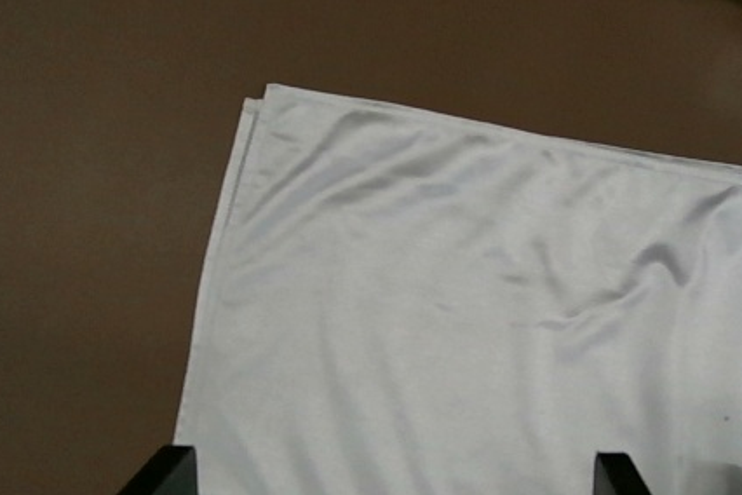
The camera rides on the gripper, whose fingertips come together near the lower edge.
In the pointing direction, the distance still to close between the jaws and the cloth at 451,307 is 38.2 cm.
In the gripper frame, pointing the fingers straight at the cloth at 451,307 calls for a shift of 2.0 cm right and 3.6 cm down.
